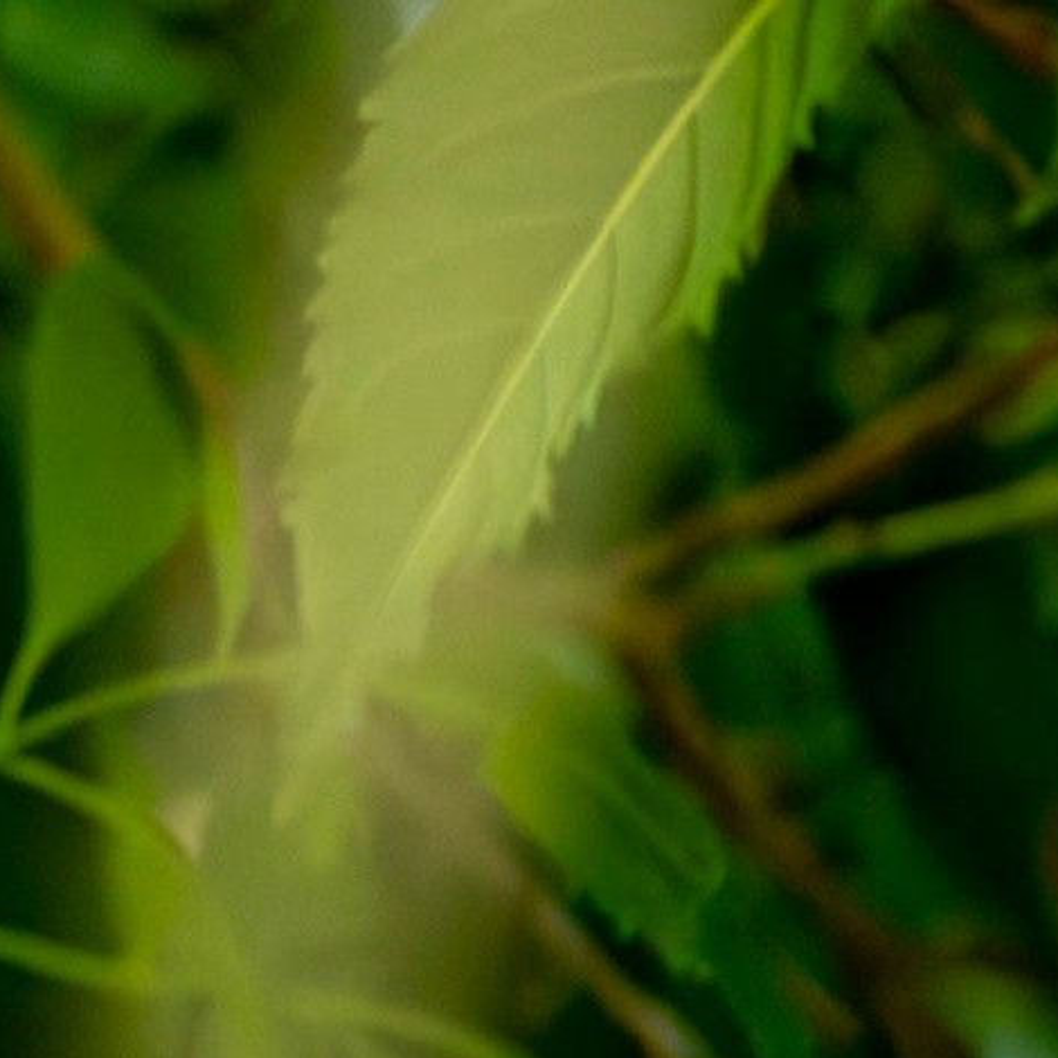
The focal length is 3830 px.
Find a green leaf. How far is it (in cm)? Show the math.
Pixel: (97, 455)
Edge pixels: (5, 725), (118, 266)
Size in the image = sqrt((118 - 5)^2 + (725 - 266)^2) = 473 px
Physical size ≈ 5.7 cm
Depth = focal length * physical size / size in the image = 3830 * 5.7 / 473 = 46.2 cm
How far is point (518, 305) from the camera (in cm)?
39.9
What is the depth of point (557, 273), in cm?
40.1
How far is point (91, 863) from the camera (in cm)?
50.4
